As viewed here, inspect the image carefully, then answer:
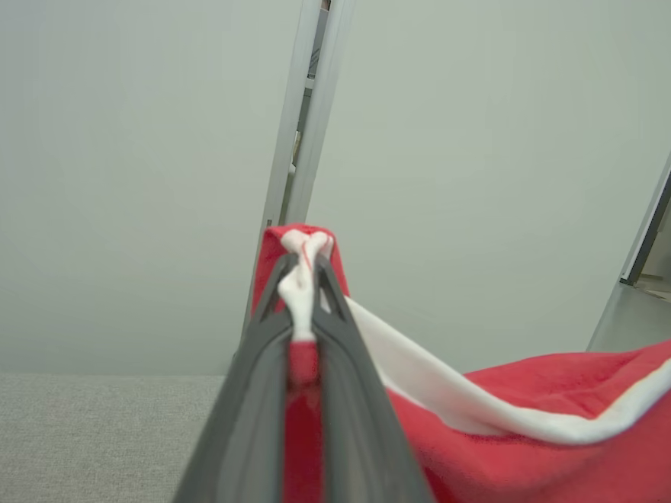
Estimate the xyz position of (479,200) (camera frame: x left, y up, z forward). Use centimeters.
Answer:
(-30.0, 10.7, 81.9)

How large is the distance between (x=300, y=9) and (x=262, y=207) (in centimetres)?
32.0

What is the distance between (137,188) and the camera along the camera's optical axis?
1.815ft

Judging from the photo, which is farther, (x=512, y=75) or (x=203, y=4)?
(x=512, y=75)

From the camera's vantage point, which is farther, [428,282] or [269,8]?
[428,282]

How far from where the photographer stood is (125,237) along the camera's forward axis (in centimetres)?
56.7

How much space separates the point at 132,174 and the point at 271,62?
282mm

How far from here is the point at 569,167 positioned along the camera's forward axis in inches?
34.59

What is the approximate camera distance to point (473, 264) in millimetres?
868

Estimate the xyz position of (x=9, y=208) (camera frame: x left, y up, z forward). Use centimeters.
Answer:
(48.1, 6.4, 48.8)

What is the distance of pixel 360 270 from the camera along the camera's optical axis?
2.500 ft

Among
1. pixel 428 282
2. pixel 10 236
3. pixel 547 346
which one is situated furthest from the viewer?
pixel 547 346

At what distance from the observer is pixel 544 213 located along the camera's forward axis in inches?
35.23

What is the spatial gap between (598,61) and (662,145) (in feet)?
1.06

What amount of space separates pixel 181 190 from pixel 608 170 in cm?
94.8

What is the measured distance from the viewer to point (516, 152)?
0.81 m

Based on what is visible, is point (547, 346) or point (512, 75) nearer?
point (512, 75)

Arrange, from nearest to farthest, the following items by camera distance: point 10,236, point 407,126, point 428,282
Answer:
point 10,236 → point 407,126 → point 428,282

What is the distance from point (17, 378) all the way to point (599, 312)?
1.28 metres

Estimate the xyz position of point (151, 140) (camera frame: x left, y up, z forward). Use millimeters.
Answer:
(283, 172, 541)

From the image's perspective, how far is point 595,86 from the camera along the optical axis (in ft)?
2.73

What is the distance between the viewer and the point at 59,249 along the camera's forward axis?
532 millimetres

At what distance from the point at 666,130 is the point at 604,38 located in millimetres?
324
